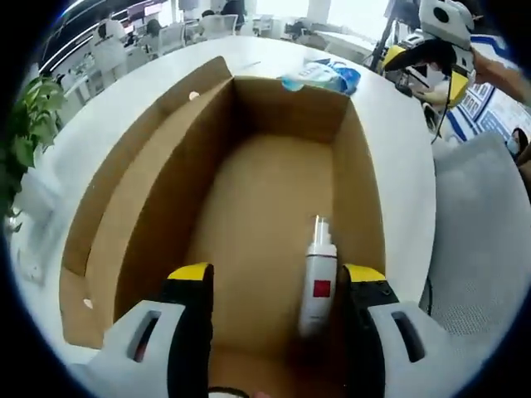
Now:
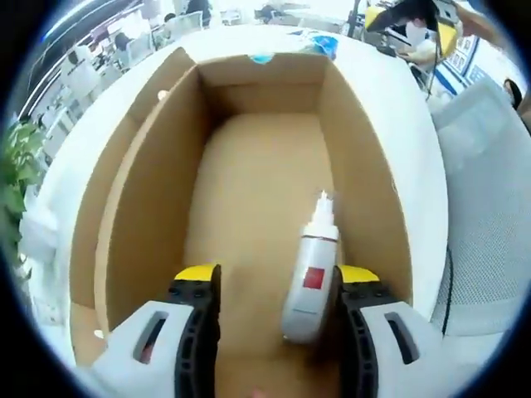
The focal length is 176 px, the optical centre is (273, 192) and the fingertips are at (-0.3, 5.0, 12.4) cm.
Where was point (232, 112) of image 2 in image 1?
[256, 128]
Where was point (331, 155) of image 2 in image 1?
[336, 187]
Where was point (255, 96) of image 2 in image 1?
[279, 118]
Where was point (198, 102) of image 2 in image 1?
[228, 113]
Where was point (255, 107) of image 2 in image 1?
[277, 128]
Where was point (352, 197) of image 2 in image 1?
[347, 226]
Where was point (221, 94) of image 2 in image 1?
[248, 109]
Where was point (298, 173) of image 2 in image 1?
[304, 198]
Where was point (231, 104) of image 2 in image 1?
[256, 119]
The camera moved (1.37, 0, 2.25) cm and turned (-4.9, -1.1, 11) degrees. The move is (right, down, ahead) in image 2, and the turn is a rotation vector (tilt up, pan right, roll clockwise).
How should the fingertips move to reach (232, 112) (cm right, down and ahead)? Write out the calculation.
Match in image 1: (256, 128)
Lens distortion: too large to triangulate
Depth ≈ 21.6 cm
Right of the camera ≈ -5.4 cm
Down from the camera ≈ -10.8 cm
Offset = (right, down, depth) − fingertips = (-5.4, -10.8, 21.6) − (-0.3, 5.0, 12.4) = (-5.1, -15.8, 9.2) cm
Is that point where the fingertips would close? no
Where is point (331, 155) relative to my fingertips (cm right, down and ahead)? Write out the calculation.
Match in image 1: (336, 187)
Lens distortion: small
With the camera's turn undone = (336, 187) rotated by (4.9, 1.1, -11) degrees = (337, 159)
Parallax in x = 337 − 331 = 6 px, too small to triangulate
Depth ≈ 17.7 cm
Right of the camera ≈ 6.2 cm
Down from the camera ≈ -3.9 cm
Offset = (right, down, depth) − fingertips = (6.2, -3.9, 17.7) − (-0.3, 5.0, 12.4) = (6.5, -8.9, 5.3) cm
Is that point where the fingertips would close? no
